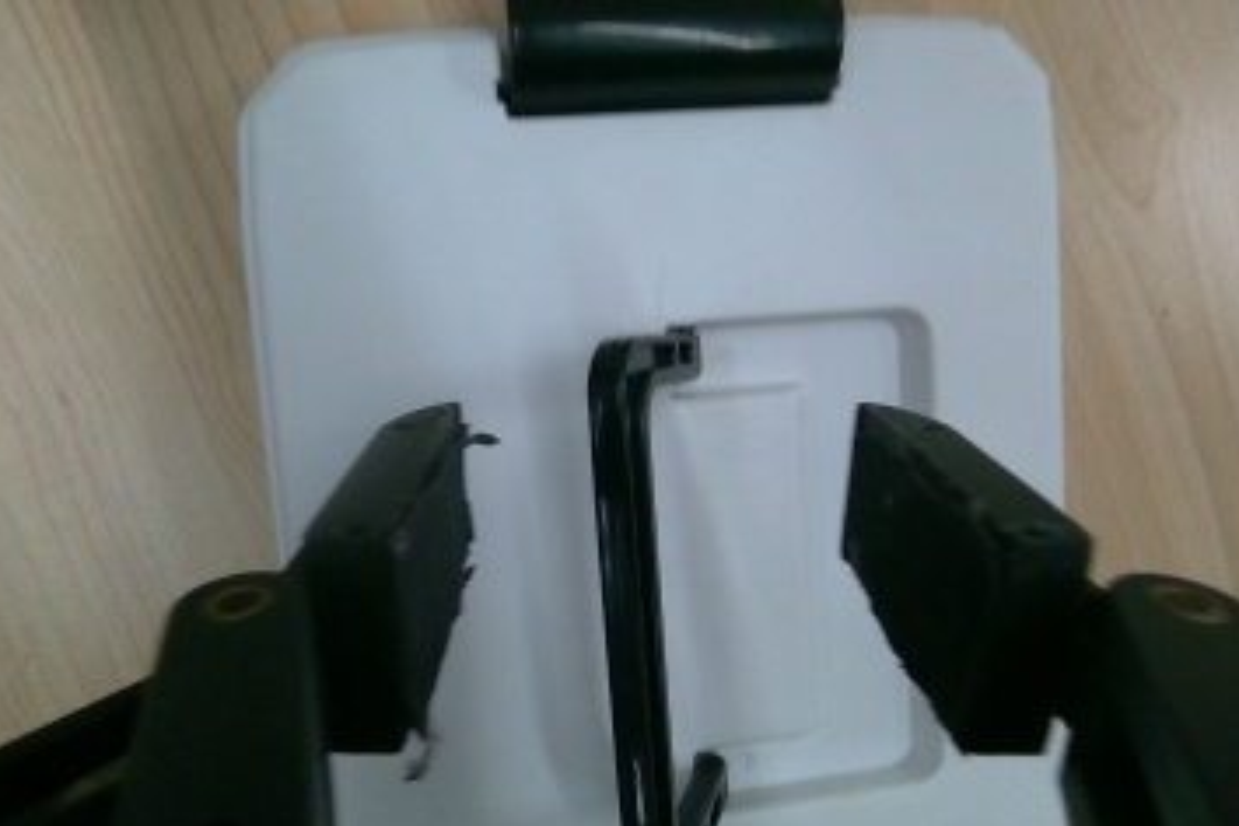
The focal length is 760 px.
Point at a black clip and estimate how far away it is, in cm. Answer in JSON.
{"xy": [670, 54], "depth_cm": 14.8}
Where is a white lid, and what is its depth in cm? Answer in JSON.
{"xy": [386, 229], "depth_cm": 15.0}
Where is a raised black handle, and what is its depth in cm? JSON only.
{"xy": [628, 579], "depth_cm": 12.5}
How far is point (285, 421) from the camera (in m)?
0.152
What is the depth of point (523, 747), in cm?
16.3
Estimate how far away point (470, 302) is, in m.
0.153
